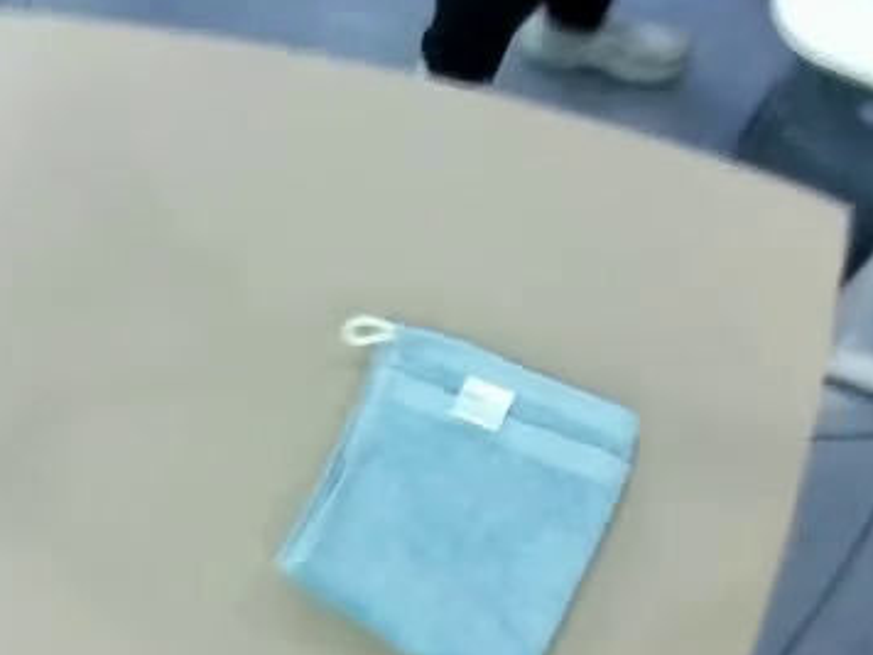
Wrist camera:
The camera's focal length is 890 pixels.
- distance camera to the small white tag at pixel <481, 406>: 54.0 centimetres.
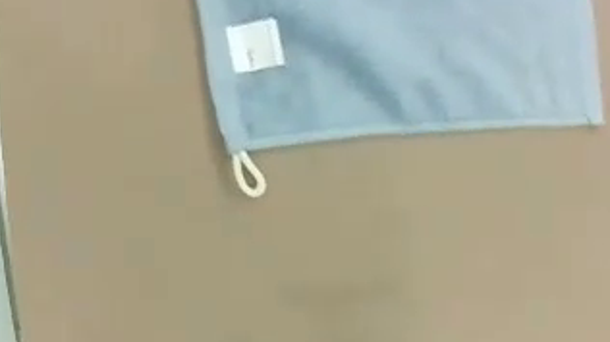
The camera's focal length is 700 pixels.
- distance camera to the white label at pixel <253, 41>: 46.0 centimetres.
